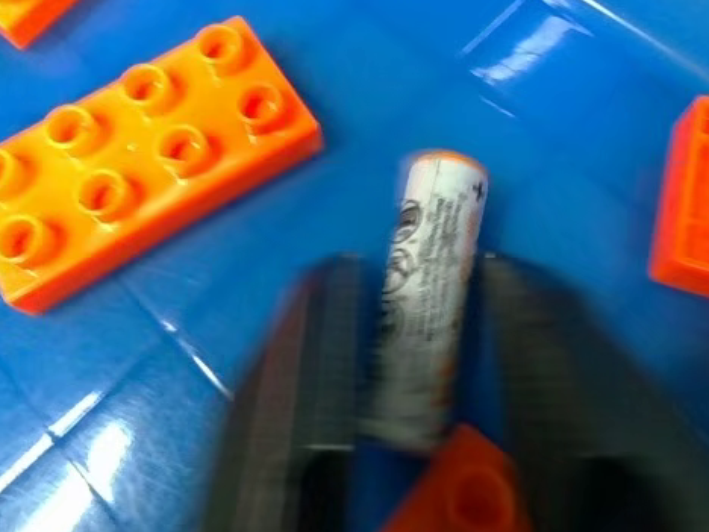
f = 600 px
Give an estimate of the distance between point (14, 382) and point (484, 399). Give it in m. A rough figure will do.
0.08 m.
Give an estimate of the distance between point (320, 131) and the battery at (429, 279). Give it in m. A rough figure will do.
0.03 m.
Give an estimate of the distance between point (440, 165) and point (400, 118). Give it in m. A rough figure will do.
0.02 m.
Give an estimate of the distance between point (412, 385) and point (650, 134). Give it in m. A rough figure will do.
0.07 m.
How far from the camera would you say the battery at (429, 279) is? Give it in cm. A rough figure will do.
10 cm.
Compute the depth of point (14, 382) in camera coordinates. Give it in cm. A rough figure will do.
11 cm.
